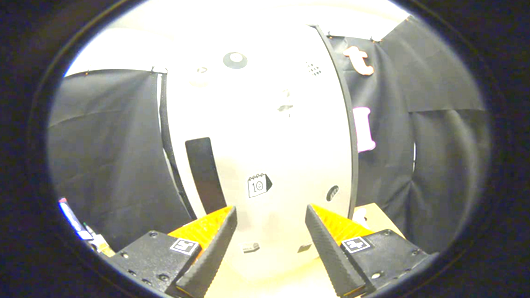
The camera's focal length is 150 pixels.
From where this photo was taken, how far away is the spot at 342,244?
From the lens, the spot at 342,244 is about 2.6 in away.
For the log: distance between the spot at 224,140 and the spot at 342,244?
Between the spot at 224,140 and the spot at 342,244, the distance is 7.1 in.
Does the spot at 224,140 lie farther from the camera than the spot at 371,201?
No.
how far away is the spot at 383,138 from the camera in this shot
The range from the camera to the spot at 383,138 is 27.0 in.
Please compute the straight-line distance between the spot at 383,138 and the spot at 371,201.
The spot at 383,138 and the spot at 371,201 are 18.7 in apart.
